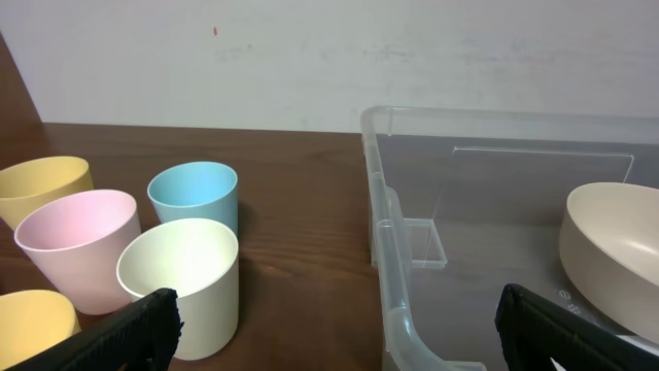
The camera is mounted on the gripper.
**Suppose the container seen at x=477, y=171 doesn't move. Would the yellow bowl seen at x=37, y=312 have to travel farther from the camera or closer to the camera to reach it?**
Farther.

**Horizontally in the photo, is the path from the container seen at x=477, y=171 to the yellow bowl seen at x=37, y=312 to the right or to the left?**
Left.

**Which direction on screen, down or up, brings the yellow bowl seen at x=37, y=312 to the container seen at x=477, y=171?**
Up.

